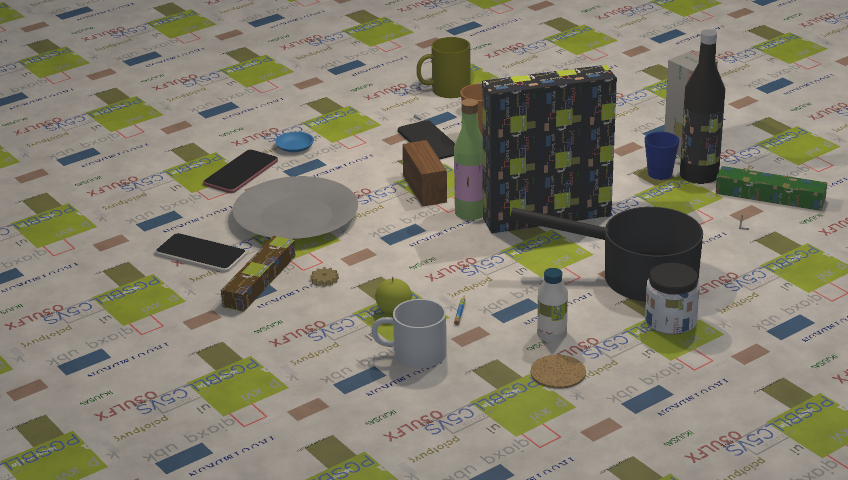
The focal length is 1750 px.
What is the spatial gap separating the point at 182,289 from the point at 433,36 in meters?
1.146

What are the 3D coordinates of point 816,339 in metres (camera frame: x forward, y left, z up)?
(2.928, -0.655, -0.166)

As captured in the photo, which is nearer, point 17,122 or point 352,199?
point 352,199

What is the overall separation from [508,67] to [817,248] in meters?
0.944

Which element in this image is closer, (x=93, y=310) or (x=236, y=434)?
(x=236, y=434)

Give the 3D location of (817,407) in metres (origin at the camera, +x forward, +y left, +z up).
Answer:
(2.766, -0.620, -0.264)

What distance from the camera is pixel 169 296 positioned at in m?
3.084

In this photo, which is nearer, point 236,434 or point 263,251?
point 236,434

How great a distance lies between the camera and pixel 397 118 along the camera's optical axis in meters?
3.654

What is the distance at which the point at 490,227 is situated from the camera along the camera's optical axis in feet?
10.640

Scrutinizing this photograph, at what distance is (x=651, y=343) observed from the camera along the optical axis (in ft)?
9.606

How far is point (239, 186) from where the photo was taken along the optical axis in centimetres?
340.5

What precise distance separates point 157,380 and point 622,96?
132.1 cm

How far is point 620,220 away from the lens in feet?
10.230

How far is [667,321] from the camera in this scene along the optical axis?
2.931 metres

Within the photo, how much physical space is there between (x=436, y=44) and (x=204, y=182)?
63.1 centimetres

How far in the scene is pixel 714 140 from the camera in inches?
131.73
